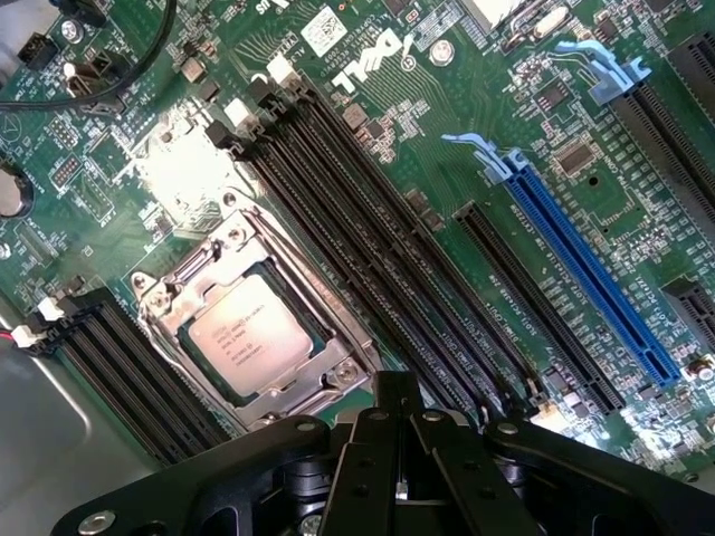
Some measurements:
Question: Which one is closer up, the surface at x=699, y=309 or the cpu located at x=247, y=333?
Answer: the surface at x=699, y=309

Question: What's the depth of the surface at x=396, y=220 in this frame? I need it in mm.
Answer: 157 mm

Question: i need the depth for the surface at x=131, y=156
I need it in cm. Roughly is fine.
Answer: 18 cm

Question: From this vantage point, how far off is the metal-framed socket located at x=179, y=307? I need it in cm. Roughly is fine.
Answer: 18 cm

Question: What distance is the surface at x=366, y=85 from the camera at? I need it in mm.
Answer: 154 mm

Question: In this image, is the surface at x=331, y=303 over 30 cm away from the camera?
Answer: no

